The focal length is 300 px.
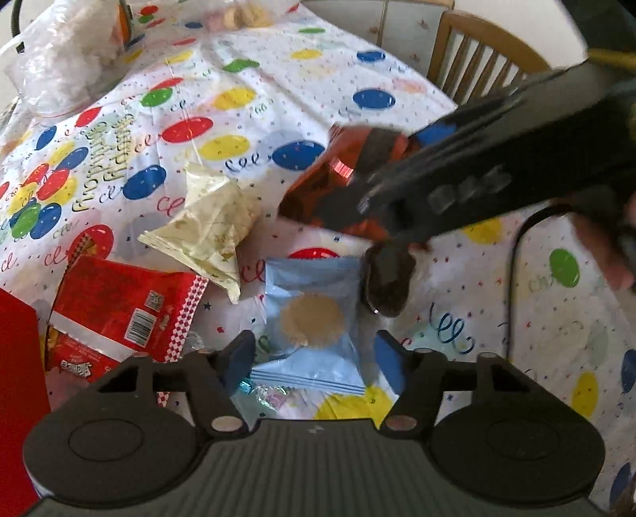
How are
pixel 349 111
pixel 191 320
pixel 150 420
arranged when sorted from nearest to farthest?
1. pixel 150 420
2. pixel 191 320
3. pixel 349 111

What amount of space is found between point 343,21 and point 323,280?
2.312ft

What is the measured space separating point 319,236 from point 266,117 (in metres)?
0.137

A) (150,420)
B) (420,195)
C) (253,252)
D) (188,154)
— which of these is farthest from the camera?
(188,154)

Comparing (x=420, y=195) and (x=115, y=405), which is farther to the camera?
(x=420, y=195)

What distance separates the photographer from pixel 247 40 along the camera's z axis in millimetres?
344

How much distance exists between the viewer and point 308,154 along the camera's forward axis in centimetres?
22.4

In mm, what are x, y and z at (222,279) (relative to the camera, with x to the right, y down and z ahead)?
(-49, 7, 153)

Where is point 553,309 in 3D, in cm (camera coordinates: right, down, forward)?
(18.1, 3.3, 17.0)

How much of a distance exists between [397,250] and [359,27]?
714mm

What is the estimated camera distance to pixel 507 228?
0.658 ft

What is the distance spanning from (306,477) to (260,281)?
0.136m

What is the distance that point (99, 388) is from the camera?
2.55 inches

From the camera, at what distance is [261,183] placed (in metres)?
0.209

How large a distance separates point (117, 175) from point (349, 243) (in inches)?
8.22

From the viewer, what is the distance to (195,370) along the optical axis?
8.2 cm

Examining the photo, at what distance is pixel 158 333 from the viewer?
0.140 meters

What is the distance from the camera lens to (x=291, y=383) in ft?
0.465

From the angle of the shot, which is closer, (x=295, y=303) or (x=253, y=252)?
(x=295, y=303)

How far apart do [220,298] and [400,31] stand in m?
0.858

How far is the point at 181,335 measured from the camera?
0.143 metres

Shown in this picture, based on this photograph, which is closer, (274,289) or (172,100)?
(274,289)

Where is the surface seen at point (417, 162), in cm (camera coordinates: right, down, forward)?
(3.2, -3.3, 8.7)
